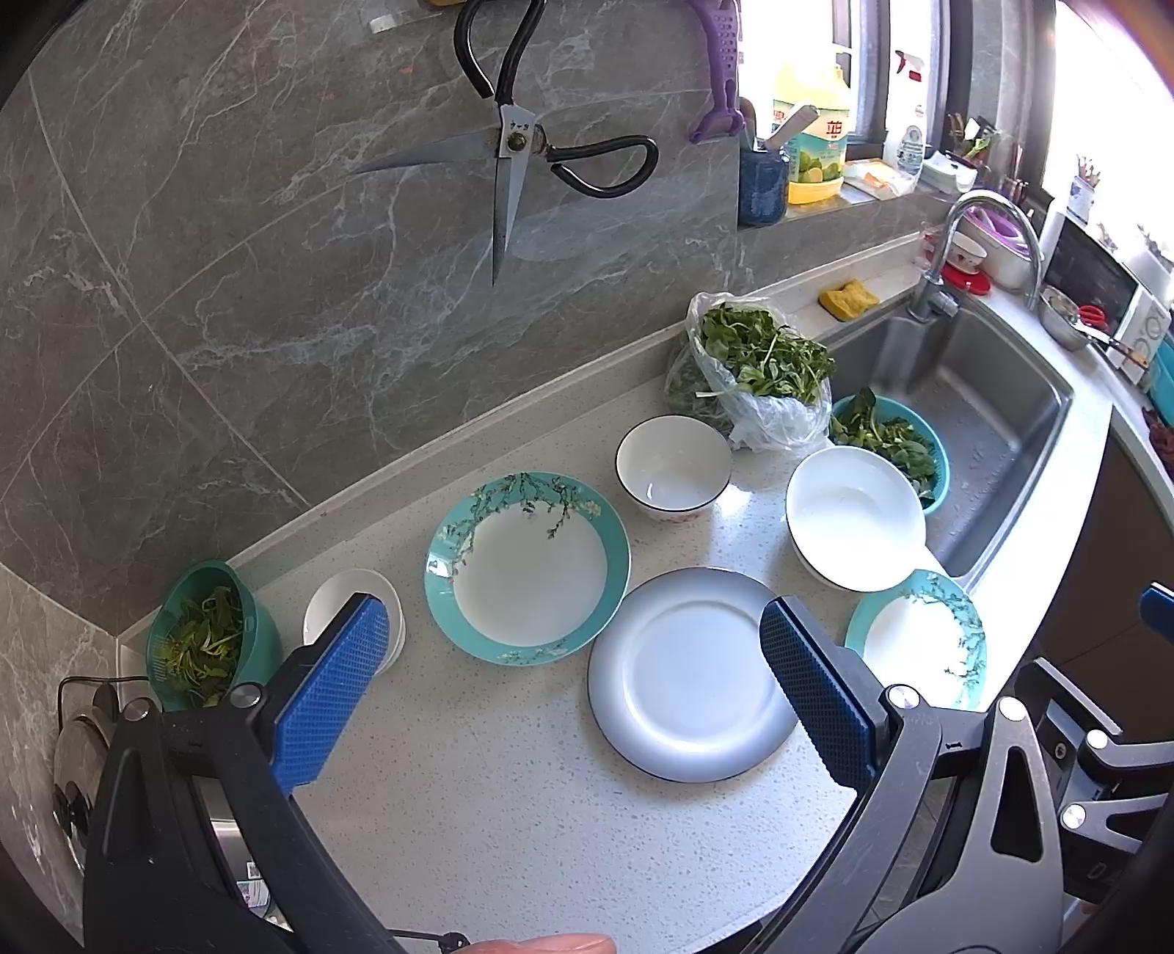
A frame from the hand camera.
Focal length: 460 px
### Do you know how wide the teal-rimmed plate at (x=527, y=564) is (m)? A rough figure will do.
Looks like 0.25 m.

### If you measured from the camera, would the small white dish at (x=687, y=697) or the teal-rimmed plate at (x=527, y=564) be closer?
The small white dish, by the look of it.

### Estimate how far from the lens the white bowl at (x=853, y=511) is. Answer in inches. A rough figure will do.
Close to 21 in.

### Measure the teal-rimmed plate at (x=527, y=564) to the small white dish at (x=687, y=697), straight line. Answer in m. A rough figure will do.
Around 0.25 m.

